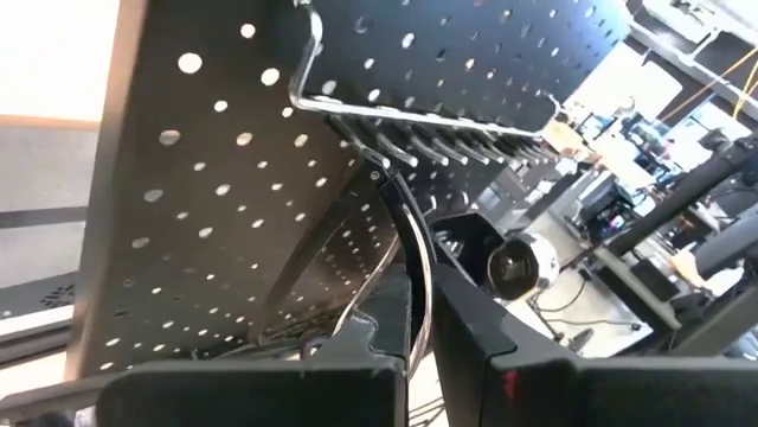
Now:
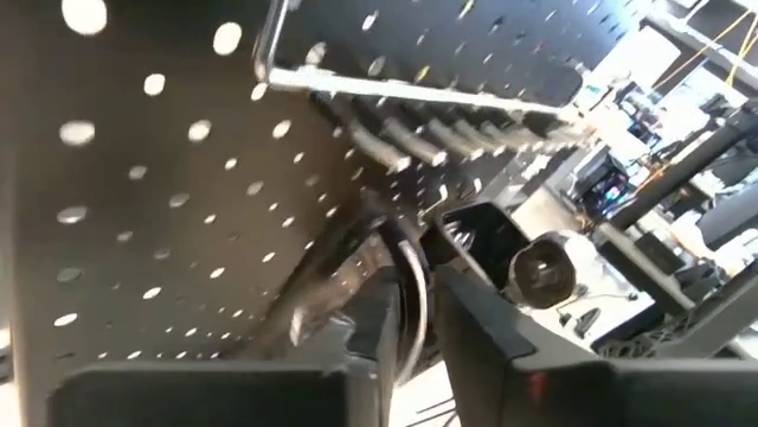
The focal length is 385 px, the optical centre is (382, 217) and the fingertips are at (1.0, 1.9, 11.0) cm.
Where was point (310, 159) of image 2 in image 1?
[321, 165]
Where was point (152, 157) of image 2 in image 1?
[210, 156]
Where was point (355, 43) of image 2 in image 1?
[359, 80]
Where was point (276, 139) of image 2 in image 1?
[296, 148]
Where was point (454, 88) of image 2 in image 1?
[437, 114]
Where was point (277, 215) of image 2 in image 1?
[292, 210]
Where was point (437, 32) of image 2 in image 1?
[421, 71]
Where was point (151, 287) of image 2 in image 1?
[192, 262]
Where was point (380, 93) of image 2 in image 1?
[378, 115]
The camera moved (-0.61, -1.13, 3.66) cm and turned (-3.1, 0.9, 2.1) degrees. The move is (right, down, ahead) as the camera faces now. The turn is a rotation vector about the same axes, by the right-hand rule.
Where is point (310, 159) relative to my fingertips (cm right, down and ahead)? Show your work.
Match in image 1: (321, 165)
Lens distortion: small
Corrected for the turn = (321, 165) rotated by (3.1, -0.9, -2.1) degrees = (312, 146)
Parallax in y = 146 − 159 = -13 px
Pixels from centre = 146 − 217 = -71 px
Depth = (focal length × move down − pixels from centre × move ahead) ÷ parallax = (385 × (-1.13) − (-71) × 3.66) ÷ (-13) = (-435.05 − (-259.86)) ÷ (-13) = -175.19 ÷ (-13) = 13.5 cm
Right of the camera = (x − centre x) × depth ÷ focal length = (310 − 382) × 13.5 ÷ 385 = -2.5 cm
Down from the camera = (y − centre y) × depth ÷ focal length = (159 − 217) × 13.5 ÷ 385 = -2.0 cm
From the fingertips = (right, down, depth) − fingertips = (-2.5, -2.0, 13.5) − (1.0, 1.9, 11.0) = (-3.5, -3.9, 2.5) cm
Between the fingers? no
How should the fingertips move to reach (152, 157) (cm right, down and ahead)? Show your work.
Match in image 1: (210, 156)
Lens distortion: small
Corrected for the turn = (210, 156) rotated by (3.1, -0.9, -2.1) degrees = (198, 141)
Parallax in x = 198 − 152 = 46 px
Pixels from centre = 198 − 382 = -184 px
Depth = (focal length × move right − pixels from centre × move ahead) ÷ parallax = (385 × (-0.61) − (-184) × 3.66) ÷ 46 = (-234.85 − (-673.44)) ÷ 46 = 438.59 ÷ 46 = 9.5 cm
Right of the camera = (x − centre x) × depth ÷ focal length = (152 − 382) × 9.5 ÷ 385 = -5.7 cm
Down from the camera = (y − centre y) × depth ÷ focal length = (157 − 217) × 9.5 ÷ 385 = -1.5 cm
From the fingertips = (right, down, depth) − fingertips = (-5.7, -1.5, 9.5) − (1.0, 1.9, 11.0) = (-6.7, -3.4, -1.5) cm
Between the fingers? no
